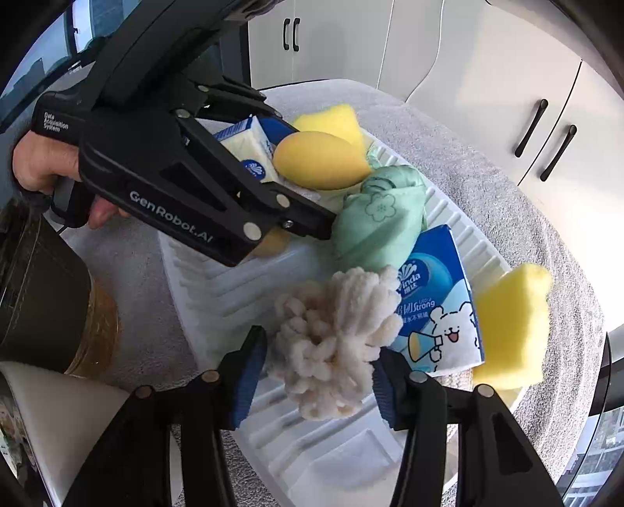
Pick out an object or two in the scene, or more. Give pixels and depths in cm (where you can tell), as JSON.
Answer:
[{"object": "chenille puff", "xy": [335, 343], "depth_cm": 9.3}, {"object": "dark container", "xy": [46, 295]}]

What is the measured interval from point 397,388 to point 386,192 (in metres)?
0.086

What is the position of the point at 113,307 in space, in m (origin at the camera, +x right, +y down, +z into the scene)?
(-0.147, 0.027, 0.129)

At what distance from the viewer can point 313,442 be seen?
102 millimetres

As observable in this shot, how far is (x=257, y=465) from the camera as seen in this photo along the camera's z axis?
0.236ft

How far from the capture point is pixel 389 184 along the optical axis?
11.0 cm

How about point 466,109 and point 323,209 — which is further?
point 466,109

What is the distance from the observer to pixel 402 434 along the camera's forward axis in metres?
0.103

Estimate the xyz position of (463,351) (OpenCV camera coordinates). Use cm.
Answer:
(6.4, 3.4, 8.3)

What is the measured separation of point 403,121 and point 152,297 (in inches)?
14.56

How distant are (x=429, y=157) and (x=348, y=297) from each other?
0.238m

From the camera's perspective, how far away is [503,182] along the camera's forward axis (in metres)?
0.238

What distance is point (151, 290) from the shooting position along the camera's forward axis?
0.140 metres

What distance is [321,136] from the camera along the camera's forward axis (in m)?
0.130

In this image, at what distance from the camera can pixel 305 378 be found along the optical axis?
93 mm

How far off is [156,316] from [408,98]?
0.566 meters

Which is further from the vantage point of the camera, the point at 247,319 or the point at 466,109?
the point at 466,109

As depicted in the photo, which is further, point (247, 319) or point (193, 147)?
point (247, 319)
